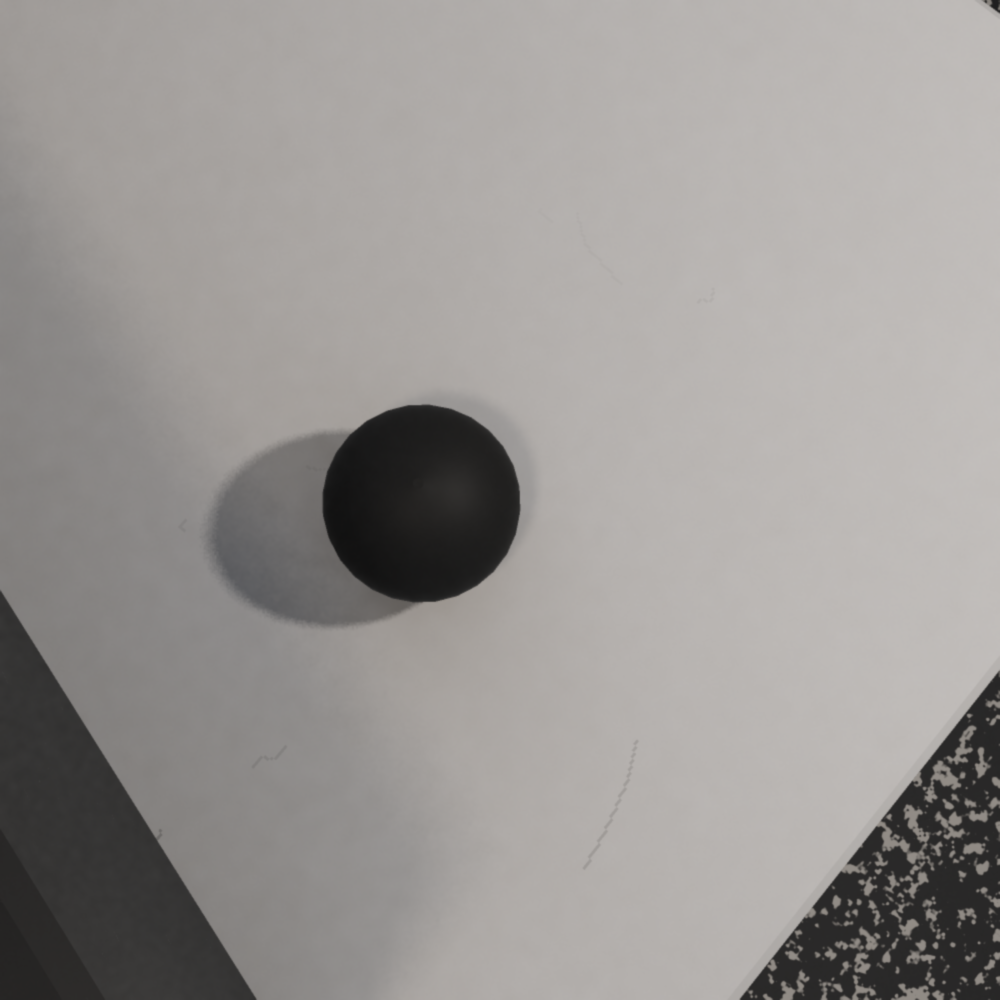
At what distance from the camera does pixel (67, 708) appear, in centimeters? 46.2cm
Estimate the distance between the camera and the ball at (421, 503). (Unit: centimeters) 44.3cm
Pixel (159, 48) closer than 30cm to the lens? no
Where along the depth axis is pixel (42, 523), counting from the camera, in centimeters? 48.2cm
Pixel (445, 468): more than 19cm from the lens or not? yes
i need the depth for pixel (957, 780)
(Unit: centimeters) 113.4cm
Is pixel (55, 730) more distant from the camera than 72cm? no
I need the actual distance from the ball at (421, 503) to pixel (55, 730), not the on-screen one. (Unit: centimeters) 8.1cm
